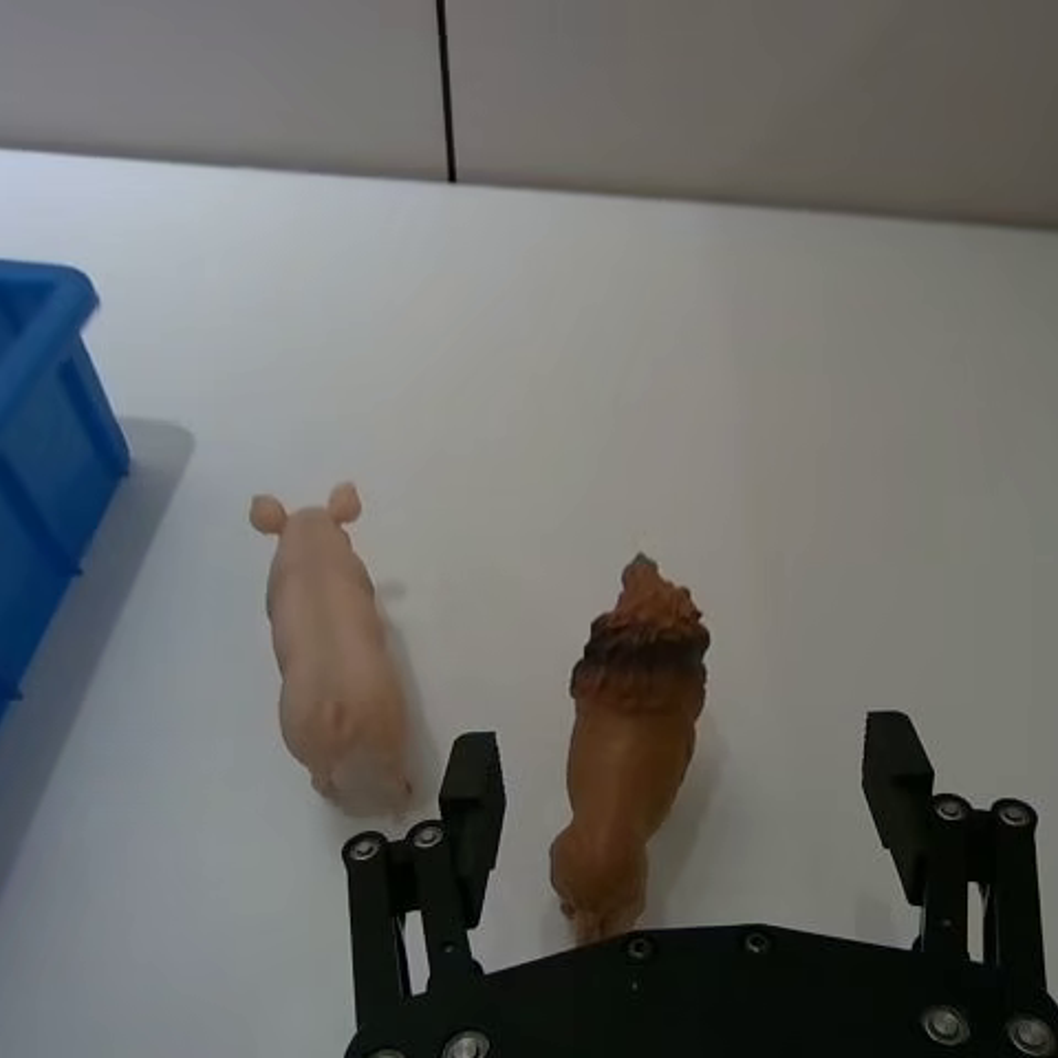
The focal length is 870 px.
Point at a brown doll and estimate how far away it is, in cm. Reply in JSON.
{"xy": [640, 677], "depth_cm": 20.7}
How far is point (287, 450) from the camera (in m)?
0.334
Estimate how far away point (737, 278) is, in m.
0.455
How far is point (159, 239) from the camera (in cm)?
42.6
